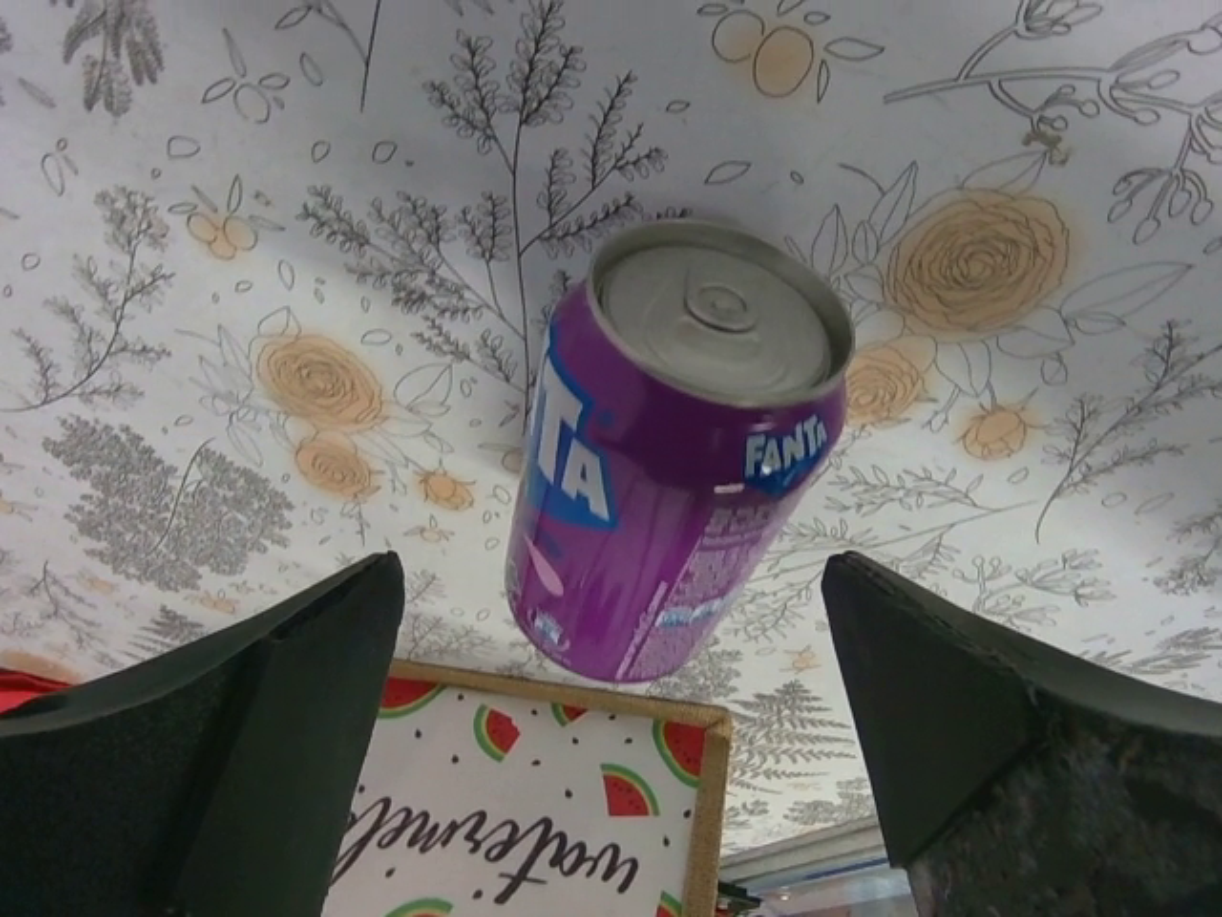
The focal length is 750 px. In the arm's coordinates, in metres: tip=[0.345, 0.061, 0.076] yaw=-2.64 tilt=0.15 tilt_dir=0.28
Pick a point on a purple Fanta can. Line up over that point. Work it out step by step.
Purple Fanta can: at (690, 415)
Spot straight below the gripper: (618, 536)
Offset right in the picture: about 0.012 m
Offset up in the picture: about 0.032 m
Picture right, in the arm's axes = (cos(yaw), sin(yaw)) = (cos(-2.64), sin(-2.64)) = (-0.877, -0.481)
Picture up, in the arm's axes = (-sin(yaw), cos(yaw)) = (0.481, -0.877)
Move = offset right * picture right + offset up * picture up = 0.012 * (-0.877, -0.481) + 0.032 * (0.481, -0.877) = (0.005, -0.034) m
New position = tip + move = (0.345, 0.061) + (0.005, -0.034) = (0.350, 0.027) m
Distance to move = sqrt(0.005^2 + (-0.034)^2) = 0.034 m
Lined up already (within 0.02 m)? 0.034 >= 0.02, so no
